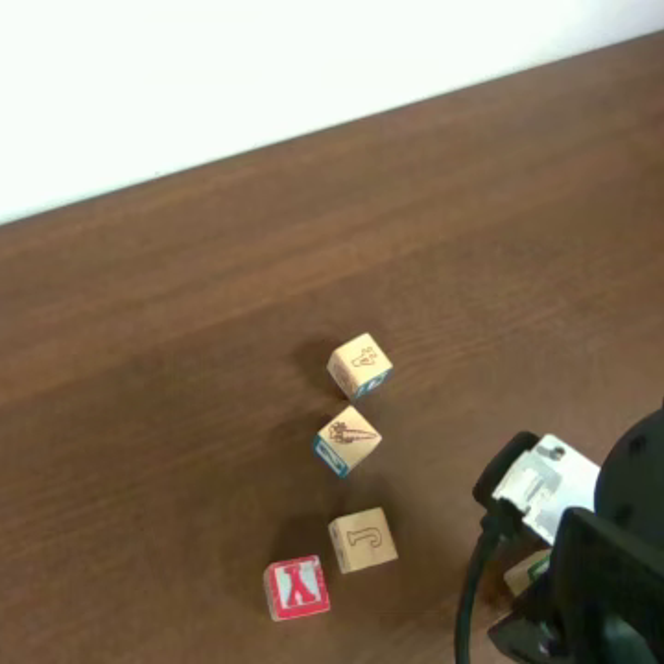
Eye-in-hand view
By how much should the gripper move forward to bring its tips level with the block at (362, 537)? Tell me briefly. Around 195 millimetres to go.
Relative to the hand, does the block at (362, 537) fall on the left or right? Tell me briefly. It's right for the block at (362, 537).
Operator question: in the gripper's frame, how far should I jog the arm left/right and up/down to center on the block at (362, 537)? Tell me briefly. Shift 59 millimetres to the right and 193 millimetres down.
